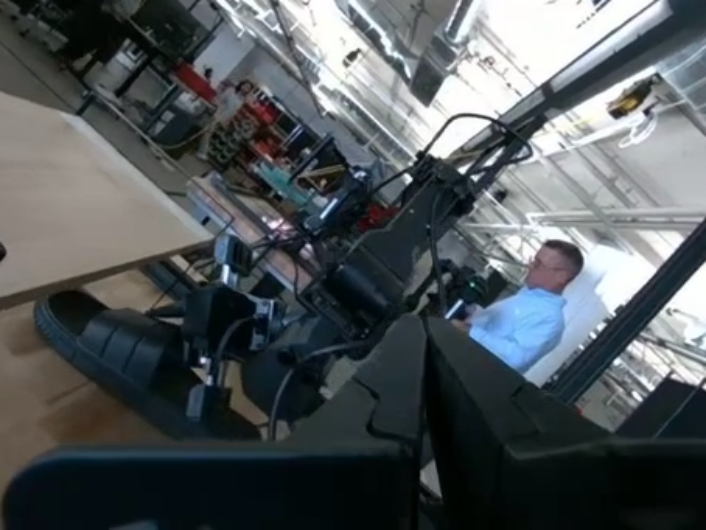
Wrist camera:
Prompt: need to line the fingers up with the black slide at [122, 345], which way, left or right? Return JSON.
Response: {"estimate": "left"}

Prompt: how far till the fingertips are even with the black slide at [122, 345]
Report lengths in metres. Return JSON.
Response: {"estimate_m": 0.311}

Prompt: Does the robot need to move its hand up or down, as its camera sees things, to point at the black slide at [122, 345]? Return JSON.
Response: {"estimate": "down"}

